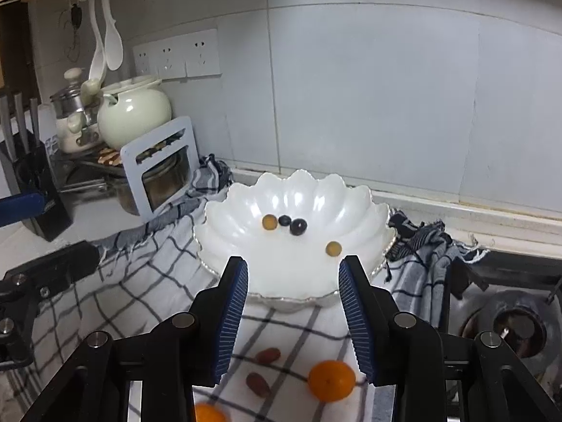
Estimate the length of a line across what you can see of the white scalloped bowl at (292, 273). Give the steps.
Actual size: about 26.9 cm
Edge pixels: (198, 252), (387, 225)
Apparent size = sqrt((387 - 198)^2 + (252 - 225)^2) = 191 px
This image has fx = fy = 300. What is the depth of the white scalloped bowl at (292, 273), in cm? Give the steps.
Distance = focal length * actual size / apparent size = 300 * 26.9 / 191 = 42.3 cm
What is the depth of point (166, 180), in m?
0.565
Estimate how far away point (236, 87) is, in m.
0.532
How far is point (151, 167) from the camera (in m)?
0.491
